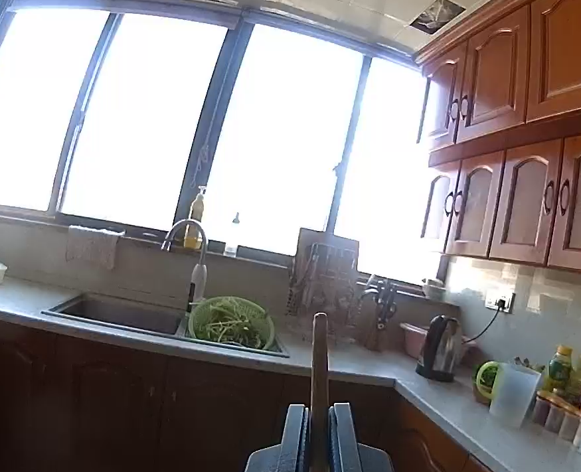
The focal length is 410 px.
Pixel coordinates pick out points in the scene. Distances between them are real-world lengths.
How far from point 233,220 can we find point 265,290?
1.099 feet

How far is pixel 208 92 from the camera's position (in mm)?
1867

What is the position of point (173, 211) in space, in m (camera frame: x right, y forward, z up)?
(-0.534, 1.837, 0.124)

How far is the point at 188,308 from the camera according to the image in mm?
1498

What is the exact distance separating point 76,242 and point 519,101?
67.96 inches

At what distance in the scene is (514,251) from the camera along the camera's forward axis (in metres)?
1.19

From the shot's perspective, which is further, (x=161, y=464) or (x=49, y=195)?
(x=49, y=195)

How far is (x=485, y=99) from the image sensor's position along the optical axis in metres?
1.34

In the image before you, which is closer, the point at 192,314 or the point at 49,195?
the point at 192,314

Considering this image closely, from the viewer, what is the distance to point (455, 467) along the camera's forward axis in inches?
31.71

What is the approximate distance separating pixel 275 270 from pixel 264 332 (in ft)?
1.24

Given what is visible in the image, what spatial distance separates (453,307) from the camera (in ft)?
6.26

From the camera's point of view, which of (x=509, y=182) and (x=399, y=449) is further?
(x=509, y=182)

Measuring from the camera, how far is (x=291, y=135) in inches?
76.69

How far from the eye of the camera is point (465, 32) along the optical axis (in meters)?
1.50

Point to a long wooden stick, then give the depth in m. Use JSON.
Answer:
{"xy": [318, 354], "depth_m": 0.135}

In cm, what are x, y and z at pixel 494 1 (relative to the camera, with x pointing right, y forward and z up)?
(76.0, 127.9, 96.7)

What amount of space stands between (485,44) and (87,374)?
183.3 cm
